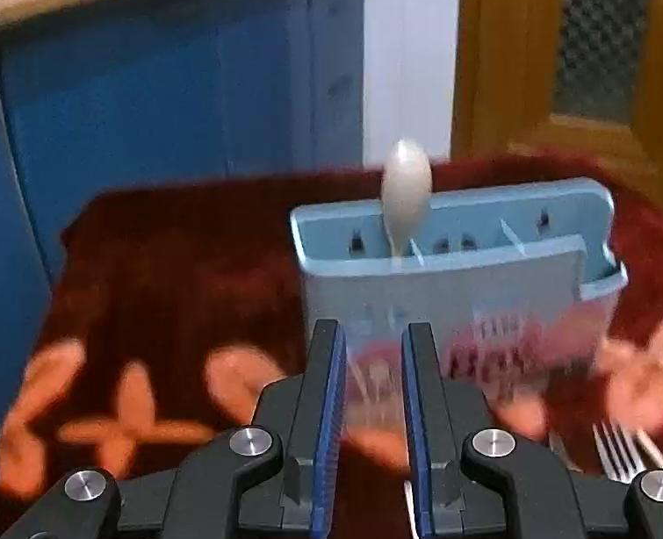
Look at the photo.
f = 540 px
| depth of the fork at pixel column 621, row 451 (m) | 0.265 |
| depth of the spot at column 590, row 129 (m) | 1.438 |
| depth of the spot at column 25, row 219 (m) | 0.632 |
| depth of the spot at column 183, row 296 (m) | 0.405 |
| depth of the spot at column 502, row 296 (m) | 0.265 |
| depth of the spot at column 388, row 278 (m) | 0.250 |
